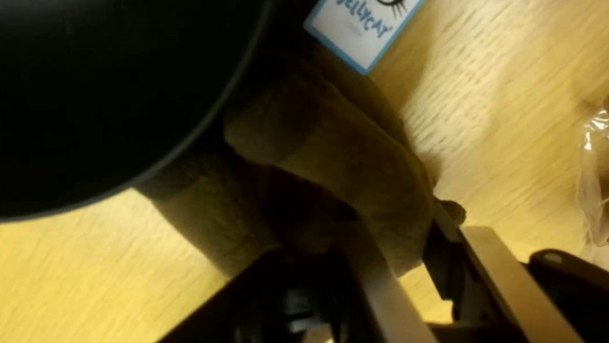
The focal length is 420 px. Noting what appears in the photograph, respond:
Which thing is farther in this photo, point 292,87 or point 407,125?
point 407,125

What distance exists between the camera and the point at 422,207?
5.33 inches

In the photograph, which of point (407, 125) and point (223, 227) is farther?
point (407, 125)

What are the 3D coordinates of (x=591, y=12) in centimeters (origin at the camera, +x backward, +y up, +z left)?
(-14.5, 5.6, -10.1)

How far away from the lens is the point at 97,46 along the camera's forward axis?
13.4 cm

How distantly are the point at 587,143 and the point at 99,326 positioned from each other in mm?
278

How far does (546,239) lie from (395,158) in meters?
0.137

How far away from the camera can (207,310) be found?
0.096m

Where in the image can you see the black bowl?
(73, 100)

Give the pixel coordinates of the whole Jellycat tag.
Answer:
(368,23)

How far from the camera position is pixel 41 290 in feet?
0.764

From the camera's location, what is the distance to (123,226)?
0.674 ft

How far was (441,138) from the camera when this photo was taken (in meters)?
0.178

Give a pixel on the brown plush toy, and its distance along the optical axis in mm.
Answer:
(347, 157), 125 mm

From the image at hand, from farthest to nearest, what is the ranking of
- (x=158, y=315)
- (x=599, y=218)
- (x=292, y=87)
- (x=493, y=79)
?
1. (x=158, y=315)
2. (x=599, y=218)
3. (x=493, y=79)
4. (x=292, y=87)

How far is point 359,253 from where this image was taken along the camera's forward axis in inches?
4.80

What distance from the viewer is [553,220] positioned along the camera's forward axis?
0.682 feet

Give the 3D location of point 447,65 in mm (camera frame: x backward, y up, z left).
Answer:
(-157, 40, -54)

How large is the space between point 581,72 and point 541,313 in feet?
0.370

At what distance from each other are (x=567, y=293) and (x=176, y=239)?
6.64 inches
